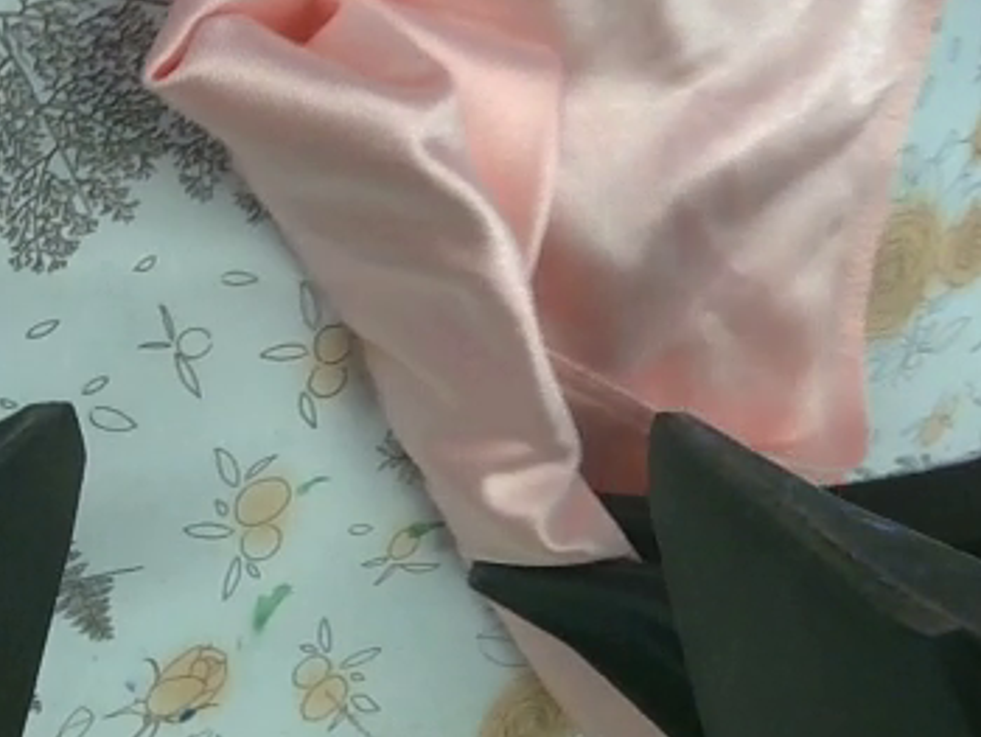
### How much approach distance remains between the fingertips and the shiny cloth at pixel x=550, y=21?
Roughly 10.4 cm.

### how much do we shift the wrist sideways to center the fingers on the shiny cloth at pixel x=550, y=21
For the shiny cloth at pixel x=550, y=21: 3.7 cm right.

